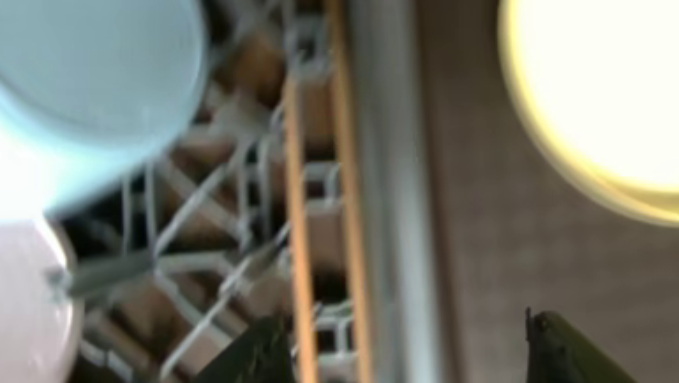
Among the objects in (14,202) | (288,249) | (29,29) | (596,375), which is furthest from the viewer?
(288,249)

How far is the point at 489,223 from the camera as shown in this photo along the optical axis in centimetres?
27.3

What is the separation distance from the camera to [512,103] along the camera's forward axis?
0.273m

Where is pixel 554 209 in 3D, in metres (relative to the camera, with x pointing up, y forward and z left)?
(-0.009, 0.273, -0.105)

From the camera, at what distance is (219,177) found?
0.846 feet

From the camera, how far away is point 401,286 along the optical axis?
17.9cm

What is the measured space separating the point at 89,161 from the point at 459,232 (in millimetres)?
165

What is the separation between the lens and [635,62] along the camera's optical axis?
0.268m

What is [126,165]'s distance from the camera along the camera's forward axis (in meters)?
0.194

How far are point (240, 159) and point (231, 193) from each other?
0.015m

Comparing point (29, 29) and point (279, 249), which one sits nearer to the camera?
point (29, 29)

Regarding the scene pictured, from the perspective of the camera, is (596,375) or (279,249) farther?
(279,249)

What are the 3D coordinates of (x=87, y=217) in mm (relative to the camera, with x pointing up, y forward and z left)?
(-11, 256, 106)

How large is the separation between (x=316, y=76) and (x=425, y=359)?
0.140 meters

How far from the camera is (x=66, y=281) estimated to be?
183 mm

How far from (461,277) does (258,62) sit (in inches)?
5.44

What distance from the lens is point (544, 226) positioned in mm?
273

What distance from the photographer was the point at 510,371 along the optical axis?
0.274 meters

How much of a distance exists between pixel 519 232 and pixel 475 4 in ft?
0.375

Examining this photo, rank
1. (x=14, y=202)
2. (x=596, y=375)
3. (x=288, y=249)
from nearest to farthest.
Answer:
(x=596, y=375) < (x=14, y=202) < (x=288, y=249)

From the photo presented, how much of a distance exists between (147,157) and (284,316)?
10.4cm

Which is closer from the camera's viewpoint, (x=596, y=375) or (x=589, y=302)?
(x=596, y=375)

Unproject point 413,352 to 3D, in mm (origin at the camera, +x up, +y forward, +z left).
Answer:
(-48, 177, -23)
